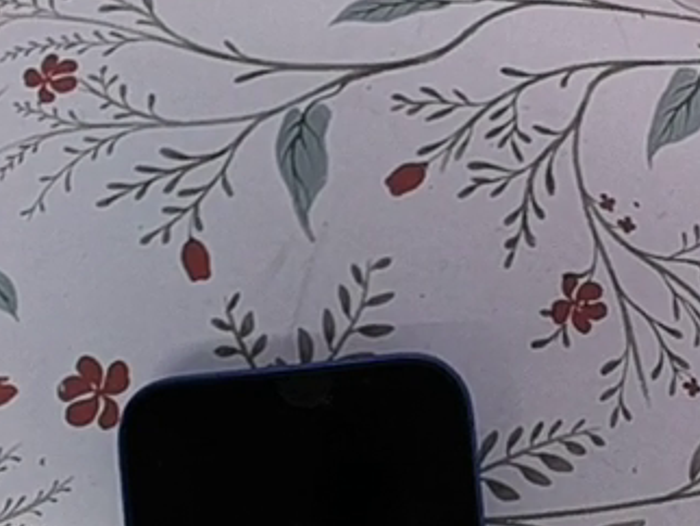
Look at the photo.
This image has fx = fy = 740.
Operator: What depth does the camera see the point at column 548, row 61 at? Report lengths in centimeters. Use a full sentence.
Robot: The point at column 548, row 61 lies at roughly 17.5 cm from the camera.
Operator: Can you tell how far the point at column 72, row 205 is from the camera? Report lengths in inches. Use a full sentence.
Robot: The distance between the lens and the point at column 72, row 205 is 6.4 in.
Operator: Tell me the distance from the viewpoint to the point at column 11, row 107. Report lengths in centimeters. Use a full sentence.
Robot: Seen from the camera, the point at column 11, row 107 lies at a depth of 17.1 cm.
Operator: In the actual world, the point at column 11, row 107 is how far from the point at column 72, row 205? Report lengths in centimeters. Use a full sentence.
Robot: From the point at column 11, row 107 to the point at column 72, row 205 it is 3.4 cm.
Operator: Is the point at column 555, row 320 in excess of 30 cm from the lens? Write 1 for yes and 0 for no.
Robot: 0
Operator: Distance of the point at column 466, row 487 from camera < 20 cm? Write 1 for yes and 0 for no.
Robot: 1
